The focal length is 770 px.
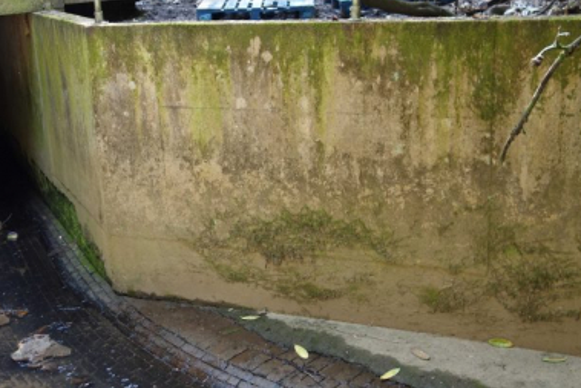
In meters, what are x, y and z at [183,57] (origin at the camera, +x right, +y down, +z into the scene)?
(-0.69, -0.87, 4.90)

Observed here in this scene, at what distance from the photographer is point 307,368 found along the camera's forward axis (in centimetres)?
450

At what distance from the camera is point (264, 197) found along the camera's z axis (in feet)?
16.3

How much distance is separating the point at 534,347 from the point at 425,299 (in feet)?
2.18

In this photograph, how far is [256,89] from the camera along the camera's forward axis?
15.7ft

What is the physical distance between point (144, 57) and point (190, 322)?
1.75 m

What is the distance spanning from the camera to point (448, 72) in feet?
14.2

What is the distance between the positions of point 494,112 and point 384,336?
59.3 inches

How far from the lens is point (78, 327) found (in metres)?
5.06

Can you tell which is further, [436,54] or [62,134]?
[62,134]

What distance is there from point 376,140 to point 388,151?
0.10 meters

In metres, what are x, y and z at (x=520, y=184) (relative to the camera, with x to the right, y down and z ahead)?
(1.27, -0.05, 4.36)

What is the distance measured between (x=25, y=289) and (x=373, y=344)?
2.63 meters

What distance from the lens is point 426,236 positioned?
4.63 m

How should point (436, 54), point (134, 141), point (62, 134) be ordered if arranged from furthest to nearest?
point (62, 134) > point (134, 141) > point (436, 54)

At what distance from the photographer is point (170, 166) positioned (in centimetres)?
513

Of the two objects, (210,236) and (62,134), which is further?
(62,134)

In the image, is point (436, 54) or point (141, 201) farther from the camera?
point (141, 201)

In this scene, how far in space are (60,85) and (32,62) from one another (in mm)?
1058

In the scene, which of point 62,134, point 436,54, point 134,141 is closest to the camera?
point 436,54

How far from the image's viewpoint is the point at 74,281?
5747 millimetres

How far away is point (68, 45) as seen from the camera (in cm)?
560

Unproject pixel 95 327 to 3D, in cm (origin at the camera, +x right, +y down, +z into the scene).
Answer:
(-128, 88, 506)
